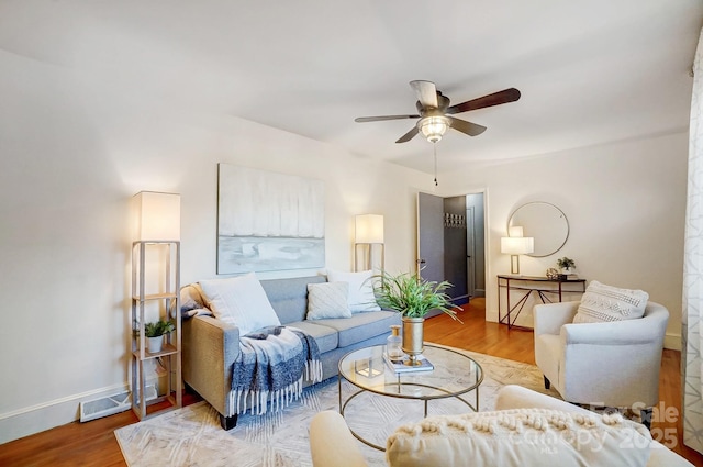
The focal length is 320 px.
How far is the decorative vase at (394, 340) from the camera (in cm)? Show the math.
Opposite edges: (392, 325), (396, 359)
Physical span ≈ 24.2 cm
Span in pixels = √((396 - 392)² + (359 - 325)²) = 34 px
Distance = focal length × physical span / span in pixels = 320 × 24.2 / 34 = 227.8 cm
